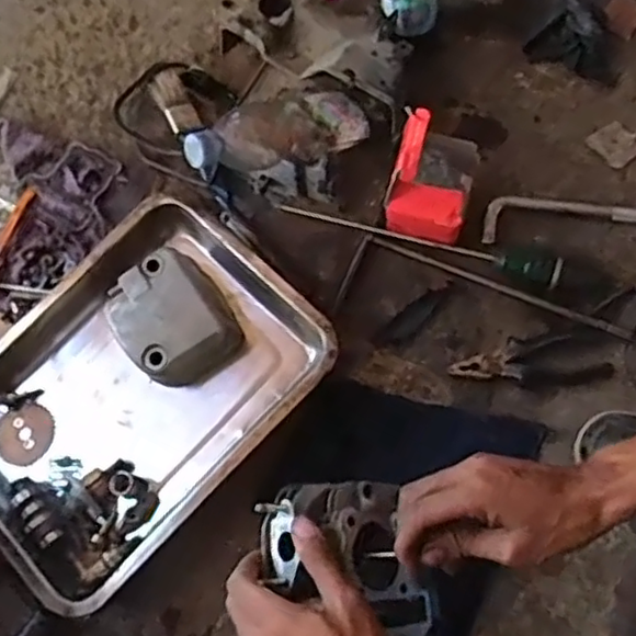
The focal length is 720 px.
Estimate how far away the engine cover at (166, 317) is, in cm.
72.1
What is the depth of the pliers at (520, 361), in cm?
70.9
